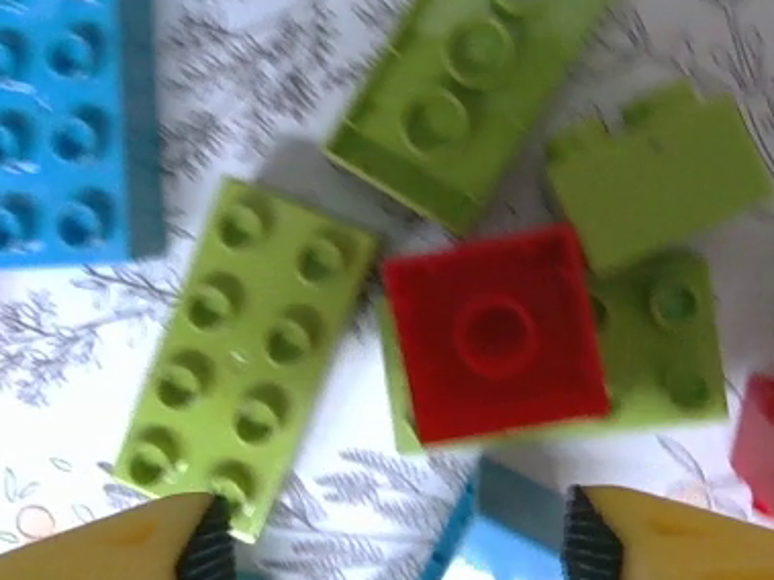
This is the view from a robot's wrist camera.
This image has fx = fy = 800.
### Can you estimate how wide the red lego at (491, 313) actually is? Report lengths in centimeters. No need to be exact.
3

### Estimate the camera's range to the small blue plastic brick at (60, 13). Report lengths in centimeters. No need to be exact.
15

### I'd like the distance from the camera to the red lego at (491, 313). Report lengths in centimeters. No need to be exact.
14

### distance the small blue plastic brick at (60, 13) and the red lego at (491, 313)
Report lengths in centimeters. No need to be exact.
10

